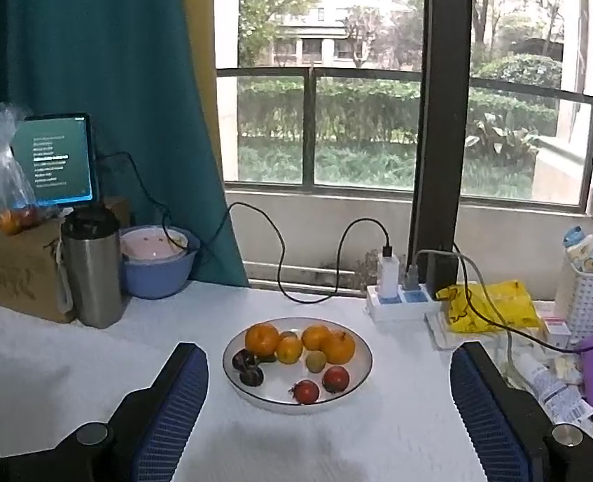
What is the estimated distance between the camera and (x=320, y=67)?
1.941 metres

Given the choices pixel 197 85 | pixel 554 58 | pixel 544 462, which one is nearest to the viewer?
pixel 544 462

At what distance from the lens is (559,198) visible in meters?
1.986

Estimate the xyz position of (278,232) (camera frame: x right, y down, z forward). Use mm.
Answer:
(-90, -45, 2219)

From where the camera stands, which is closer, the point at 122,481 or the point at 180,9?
the point at 122,481

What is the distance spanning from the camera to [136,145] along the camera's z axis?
729 millimetres

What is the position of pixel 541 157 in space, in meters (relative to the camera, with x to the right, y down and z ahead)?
(1.274, -0.433, 1.966)

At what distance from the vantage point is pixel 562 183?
195.9 centimetres

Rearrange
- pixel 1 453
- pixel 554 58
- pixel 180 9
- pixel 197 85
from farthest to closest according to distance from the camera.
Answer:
pixel 554 58 > pixel 197 85 > pixel 180 9 > pixel 1 453

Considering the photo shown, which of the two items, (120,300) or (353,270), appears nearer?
(120,300)

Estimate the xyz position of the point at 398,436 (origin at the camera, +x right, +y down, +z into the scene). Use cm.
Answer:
(10.3, 20.2, 40.5)

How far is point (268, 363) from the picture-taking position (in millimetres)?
521

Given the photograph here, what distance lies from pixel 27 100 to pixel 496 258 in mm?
2072

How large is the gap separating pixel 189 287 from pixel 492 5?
6.277 feet

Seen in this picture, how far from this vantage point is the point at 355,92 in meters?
2.012

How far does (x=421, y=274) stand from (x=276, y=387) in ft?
1.007

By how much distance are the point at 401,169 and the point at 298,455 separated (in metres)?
1.907

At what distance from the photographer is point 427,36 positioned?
600 mm

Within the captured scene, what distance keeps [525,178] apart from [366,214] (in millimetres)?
877

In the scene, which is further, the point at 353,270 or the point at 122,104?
the point at 353,270

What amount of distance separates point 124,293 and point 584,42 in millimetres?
2247

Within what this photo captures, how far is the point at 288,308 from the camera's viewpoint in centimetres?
66.6

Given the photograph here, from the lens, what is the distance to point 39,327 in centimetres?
55.9
